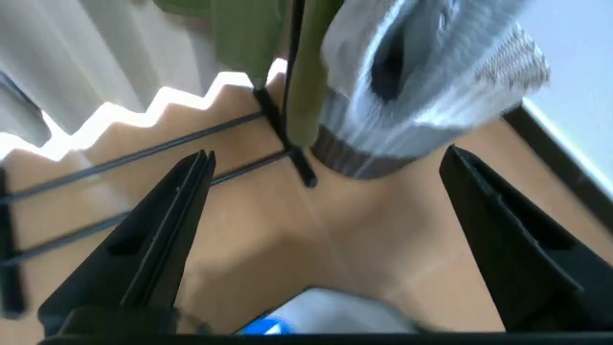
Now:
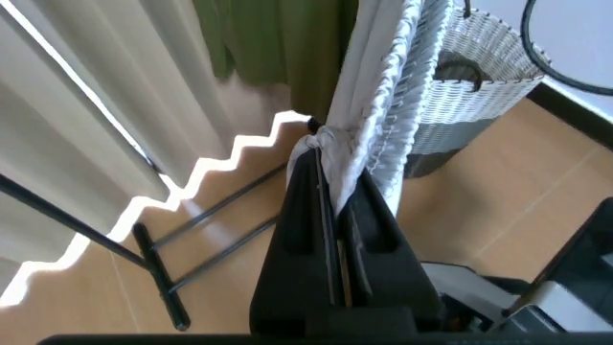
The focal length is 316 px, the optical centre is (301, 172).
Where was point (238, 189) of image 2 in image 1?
[147, 148]
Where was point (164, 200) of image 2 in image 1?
[39, 145]
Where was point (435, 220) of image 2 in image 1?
[372, 234]
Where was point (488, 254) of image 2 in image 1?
[422, 285]
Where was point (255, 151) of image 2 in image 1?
[182, 111]
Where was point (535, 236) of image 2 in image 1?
[477, 273]
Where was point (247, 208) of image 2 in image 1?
[151, 174]
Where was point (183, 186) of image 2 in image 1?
[71, 132]
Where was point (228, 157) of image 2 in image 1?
[143, 111]
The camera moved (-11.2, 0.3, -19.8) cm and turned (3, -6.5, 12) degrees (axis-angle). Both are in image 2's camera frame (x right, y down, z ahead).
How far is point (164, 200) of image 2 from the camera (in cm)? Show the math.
In image 1: (39, 145)
Lens distortion: small
With the camera's turn undone = (39, 145) rotated by (-3, 6.5, -12) degrees = (96, 210)
Disparity in x = 96 − 164 = -68 px
Pixels from centre = 96 − 301 = -205 px
Depth = (focal length × move right − pixels from centre × move ahead) ÷ disparity = (316 × (-11.2) − (-205) × (-19.8)) ÷ (-68) = (-3539.2 − 4059) ÷ (-68) = -7598.2 ÷ (-68) = 111.7 cm
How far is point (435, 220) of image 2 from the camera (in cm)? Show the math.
In image 1: (372, 234)
Lens distortion: small
With the camera's turn undone = (372, 234) rotated by (-3, 6.5, -12) degrees = (425, 233)
Disparity in y = 233 − 220 = 13 px
Pixels from centre = 233 − 172 = 61 px
Depth = (focal length × move down − pixels from centre × move ahead) ÷ disparity = (316 × 0.3 − 61 × (-19.8)) ÷ 13 = (94.8 − (-1207.8)) ÷ 13 = 1302.6 ÷ 13 = 100.2 cm
